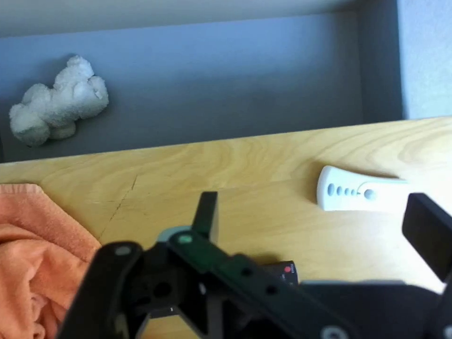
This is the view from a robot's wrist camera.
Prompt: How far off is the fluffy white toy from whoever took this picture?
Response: 64 centimetres

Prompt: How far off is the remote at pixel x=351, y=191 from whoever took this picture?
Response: 48 centimetres

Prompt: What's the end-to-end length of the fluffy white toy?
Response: 18 centimetres

